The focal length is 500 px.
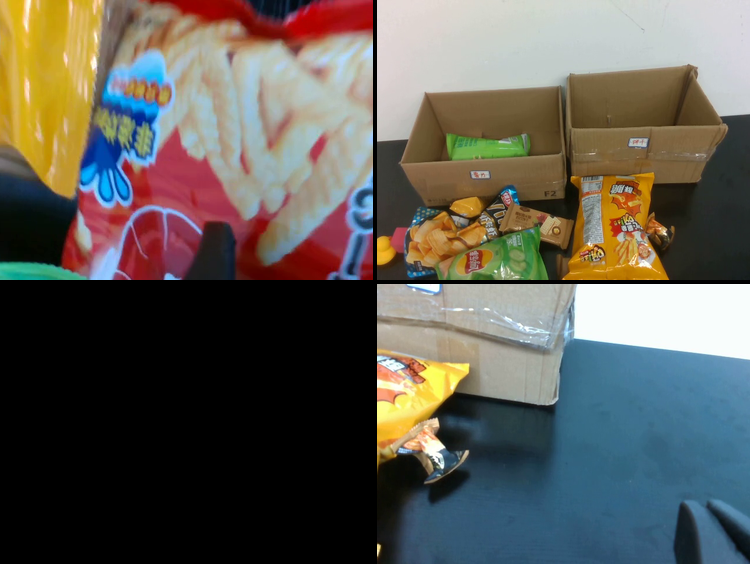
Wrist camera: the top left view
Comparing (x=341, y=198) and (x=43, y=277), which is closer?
(x=341, y=198)

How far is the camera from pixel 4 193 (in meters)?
0.23

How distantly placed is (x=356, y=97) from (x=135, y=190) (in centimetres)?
6.5

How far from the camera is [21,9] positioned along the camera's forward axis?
154 millimetres

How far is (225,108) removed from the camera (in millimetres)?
121

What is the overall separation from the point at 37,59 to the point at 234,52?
2.67 inches

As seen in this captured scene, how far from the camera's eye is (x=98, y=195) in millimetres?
148

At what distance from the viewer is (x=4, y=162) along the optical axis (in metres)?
0.23

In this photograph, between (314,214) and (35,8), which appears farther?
(35,8)

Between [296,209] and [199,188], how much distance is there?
0.03 metres

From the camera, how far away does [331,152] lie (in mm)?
105

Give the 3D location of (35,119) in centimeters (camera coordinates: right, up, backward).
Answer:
(-4.8, 0.7, -16.0)

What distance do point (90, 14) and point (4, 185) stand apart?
0.372ft

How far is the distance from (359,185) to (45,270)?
0.326 ft

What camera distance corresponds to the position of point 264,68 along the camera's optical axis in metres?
0.12

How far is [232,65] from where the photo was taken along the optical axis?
121mm

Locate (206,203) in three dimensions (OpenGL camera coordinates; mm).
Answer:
(5, -16, -124)

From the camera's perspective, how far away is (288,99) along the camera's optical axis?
0.11m

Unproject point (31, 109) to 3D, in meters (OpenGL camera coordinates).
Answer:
(-0.049, 0.010, -0.160)

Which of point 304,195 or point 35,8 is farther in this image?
point 35,8
